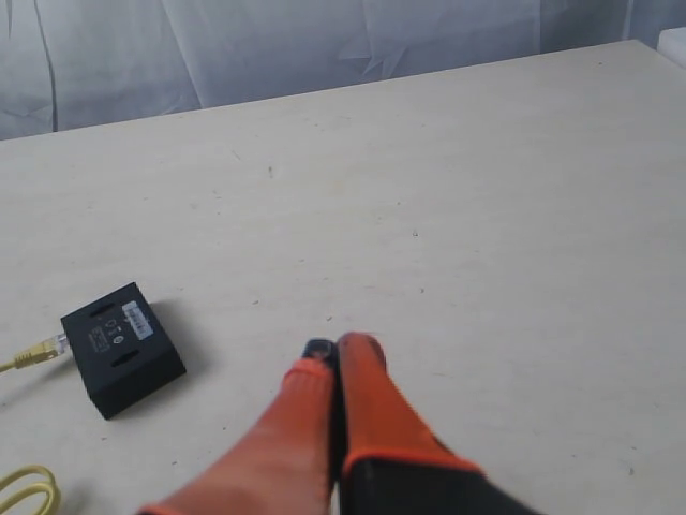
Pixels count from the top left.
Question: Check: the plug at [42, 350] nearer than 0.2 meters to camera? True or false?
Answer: False

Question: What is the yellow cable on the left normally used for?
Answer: It is normally used to connect devices to a wired network.

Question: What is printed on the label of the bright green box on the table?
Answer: The box on the table is black, not bright green, and its label shows a barcode.

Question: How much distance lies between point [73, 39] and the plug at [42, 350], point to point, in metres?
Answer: ~0.489 meters

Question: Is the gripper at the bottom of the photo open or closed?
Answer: The gripper is closed, with its fingertips together.

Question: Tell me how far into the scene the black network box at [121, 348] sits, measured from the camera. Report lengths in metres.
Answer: ~0.321 meters

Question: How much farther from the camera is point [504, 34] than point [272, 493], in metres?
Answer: ~0.616 meters

